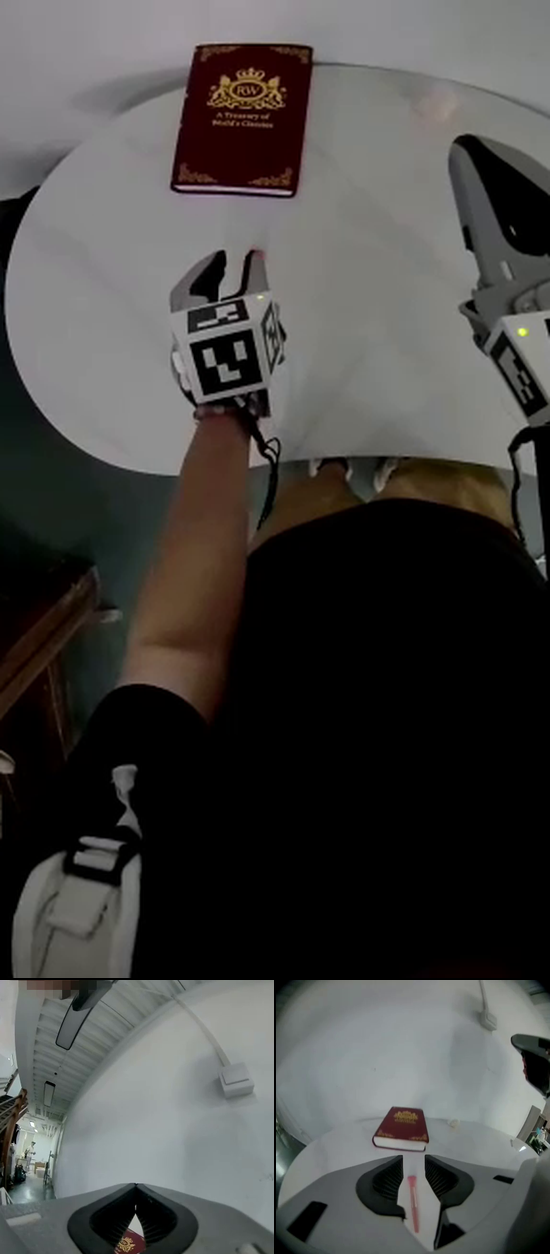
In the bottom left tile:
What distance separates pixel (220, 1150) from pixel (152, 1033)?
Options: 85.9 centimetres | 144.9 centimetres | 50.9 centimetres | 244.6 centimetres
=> 85.9 centimetres
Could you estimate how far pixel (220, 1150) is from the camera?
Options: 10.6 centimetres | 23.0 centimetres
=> 23.0 centimetres
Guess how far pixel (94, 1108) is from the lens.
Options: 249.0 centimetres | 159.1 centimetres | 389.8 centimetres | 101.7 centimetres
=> 101.7 centimetres
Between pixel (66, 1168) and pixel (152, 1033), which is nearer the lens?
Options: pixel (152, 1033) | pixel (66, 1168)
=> pixel (152, 1033)
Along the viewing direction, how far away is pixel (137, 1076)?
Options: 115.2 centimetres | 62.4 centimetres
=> 62.4 centimetres
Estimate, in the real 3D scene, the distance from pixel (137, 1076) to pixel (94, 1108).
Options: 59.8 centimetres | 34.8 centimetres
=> 59.8 centimetres
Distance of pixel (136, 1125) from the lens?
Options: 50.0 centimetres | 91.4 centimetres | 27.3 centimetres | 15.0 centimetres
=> 50.0 centimetres
